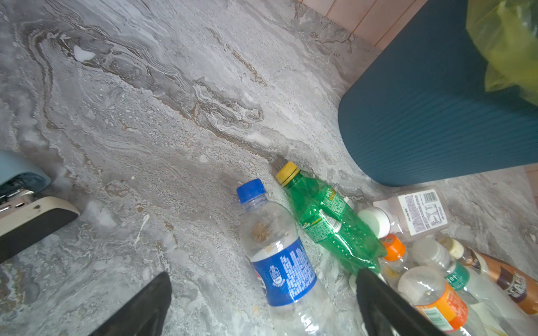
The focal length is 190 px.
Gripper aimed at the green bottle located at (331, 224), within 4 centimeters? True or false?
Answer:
False.
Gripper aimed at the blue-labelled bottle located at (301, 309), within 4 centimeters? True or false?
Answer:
False.
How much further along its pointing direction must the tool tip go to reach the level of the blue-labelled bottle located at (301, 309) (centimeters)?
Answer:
4.5 centimeters more.
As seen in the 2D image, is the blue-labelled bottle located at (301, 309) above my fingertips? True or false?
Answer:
False.
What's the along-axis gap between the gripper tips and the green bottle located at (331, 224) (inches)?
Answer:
It's 4.2 inches.
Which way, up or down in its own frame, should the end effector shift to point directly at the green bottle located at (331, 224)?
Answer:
It's down in the gripper's frame.
